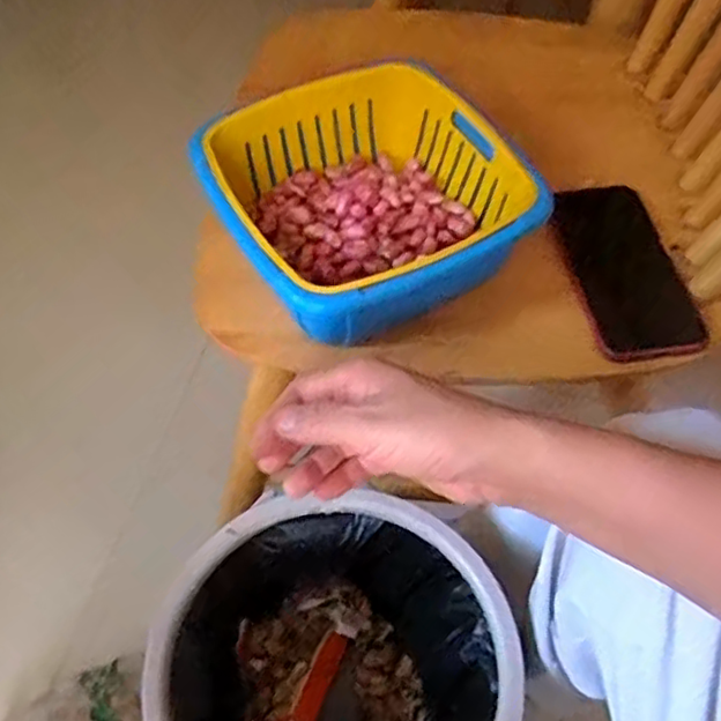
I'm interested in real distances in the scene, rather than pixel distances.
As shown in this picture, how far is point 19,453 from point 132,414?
0.516 ft

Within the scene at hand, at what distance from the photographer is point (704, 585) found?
1.076 ft

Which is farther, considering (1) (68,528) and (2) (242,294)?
(1) (68,528)

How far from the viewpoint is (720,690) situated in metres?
0.379

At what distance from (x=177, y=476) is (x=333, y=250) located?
64.2 cm

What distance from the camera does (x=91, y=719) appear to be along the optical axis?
2.232ft

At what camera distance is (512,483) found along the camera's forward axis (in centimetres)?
34.1

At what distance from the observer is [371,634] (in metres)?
0.677

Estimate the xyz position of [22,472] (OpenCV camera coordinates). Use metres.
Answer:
(-0.448, 0.148, 0.966)

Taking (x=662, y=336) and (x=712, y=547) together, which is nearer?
(x=712, y=547)

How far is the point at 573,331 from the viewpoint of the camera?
1.695 ft

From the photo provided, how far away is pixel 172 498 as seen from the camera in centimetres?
103.7

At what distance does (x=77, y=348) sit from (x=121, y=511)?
0.244 meters

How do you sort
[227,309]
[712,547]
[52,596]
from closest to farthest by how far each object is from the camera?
[712,547] → [227,309] → [52,596]

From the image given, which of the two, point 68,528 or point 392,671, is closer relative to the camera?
point 392,671

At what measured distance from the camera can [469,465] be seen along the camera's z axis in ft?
1.119

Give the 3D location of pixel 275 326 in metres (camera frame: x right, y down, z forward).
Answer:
(-0.059, -0.024, 0.506)

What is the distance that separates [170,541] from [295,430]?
0.713 m

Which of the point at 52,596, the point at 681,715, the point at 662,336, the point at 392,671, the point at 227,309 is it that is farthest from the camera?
the point at 52,596

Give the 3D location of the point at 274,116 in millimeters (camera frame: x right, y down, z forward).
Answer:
(-65, -184, 549)

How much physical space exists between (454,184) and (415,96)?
74 mm

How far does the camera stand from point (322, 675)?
0.643 metres

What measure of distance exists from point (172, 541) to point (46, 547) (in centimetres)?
16.2
